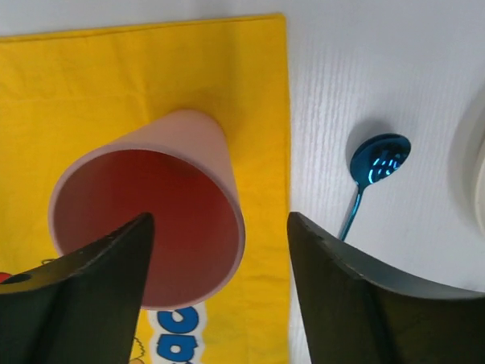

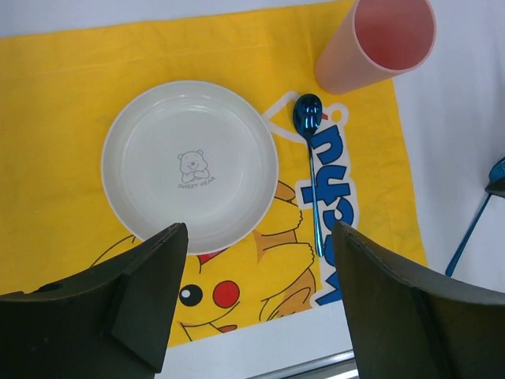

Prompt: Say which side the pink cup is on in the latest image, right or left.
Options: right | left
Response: right

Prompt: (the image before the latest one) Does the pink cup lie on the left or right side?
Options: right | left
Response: left

